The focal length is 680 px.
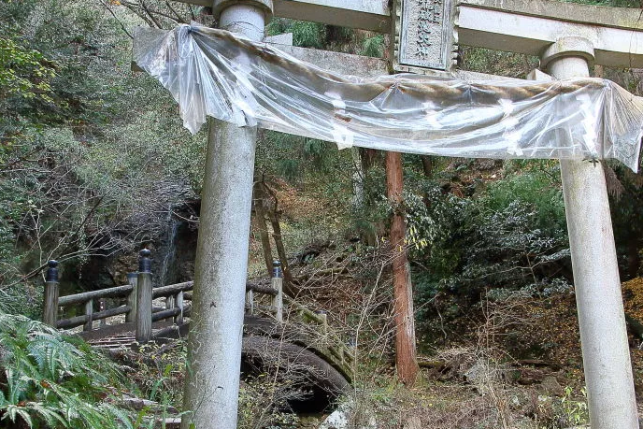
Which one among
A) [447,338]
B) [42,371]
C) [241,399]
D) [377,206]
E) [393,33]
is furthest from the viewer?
[447,338]

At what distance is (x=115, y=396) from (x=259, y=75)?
2.54m

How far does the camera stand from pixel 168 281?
725 inches

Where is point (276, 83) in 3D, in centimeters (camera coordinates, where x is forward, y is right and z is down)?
(511, -33, -97)

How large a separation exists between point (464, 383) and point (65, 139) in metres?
8.23

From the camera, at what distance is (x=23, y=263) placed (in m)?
13.6

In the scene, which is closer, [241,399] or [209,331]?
[209,331]

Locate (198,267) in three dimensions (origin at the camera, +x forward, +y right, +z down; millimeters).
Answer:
(4730, -833, 364)

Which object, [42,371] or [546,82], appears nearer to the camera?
[42,371]

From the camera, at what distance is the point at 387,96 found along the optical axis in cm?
533

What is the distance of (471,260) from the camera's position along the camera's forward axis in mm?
13935

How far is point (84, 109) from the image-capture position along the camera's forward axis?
1499cm

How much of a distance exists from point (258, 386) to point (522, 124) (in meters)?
4.99

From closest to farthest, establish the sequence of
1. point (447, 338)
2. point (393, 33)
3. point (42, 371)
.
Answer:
point (42, 371) → point (393, 33) → point (447, 338)

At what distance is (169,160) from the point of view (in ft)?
47.5

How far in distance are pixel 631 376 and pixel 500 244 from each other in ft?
27.8

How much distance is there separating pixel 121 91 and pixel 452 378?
9.29m

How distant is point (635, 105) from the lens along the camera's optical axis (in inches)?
223

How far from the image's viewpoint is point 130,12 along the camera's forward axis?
1801 centimetres

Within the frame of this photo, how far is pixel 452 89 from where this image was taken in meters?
5.42

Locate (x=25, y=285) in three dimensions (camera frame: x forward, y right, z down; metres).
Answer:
(11.01, -4.59, 1.11)

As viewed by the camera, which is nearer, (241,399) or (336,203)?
(241,399)

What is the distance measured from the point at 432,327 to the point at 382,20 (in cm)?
1000
